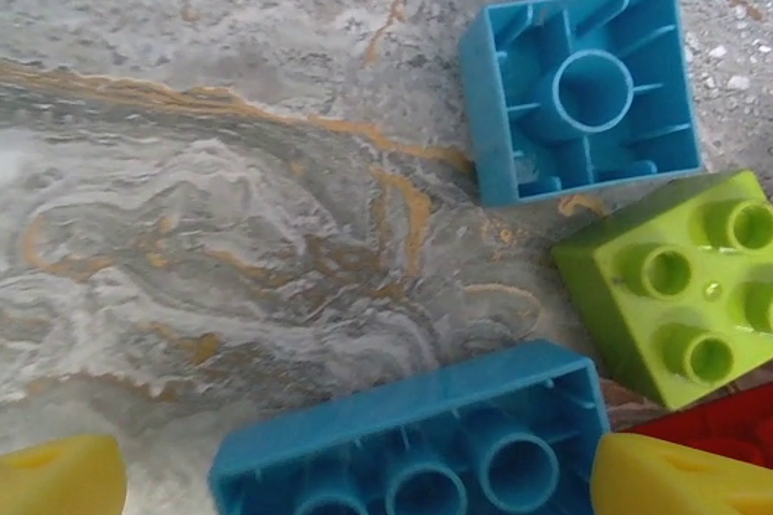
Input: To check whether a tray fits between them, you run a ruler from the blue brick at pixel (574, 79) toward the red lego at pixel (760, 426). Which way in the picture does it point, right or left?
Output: right
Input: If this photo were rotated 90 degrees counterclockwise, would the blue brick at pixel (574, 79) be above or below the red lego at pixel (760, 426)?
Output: below
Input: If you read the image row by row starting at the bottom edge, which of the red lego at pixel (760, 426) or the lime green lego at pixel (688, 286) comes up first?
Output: the red lego
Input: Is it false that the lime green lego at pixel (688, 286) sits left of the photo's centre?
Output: yes
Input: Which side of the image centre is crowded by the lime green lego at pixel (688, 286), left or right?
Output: right
